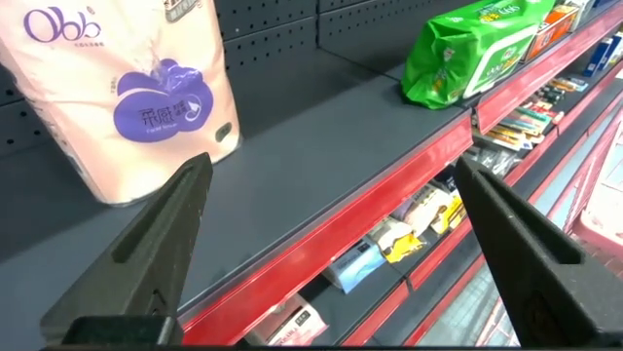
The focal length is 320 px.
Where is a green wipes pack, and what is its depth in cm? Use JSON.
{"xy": [478, 54], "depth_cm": 36.1}
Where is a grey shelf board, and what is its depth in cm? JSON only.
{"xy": [321, 146], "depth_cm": 36.6}
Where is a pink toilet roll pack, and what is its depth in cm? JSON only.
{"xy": [136, 97], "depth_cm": 25.8}
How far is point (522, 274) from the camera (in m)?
0.09
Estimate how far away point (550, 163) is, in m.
1.41
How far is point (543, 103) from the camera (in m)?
1.17
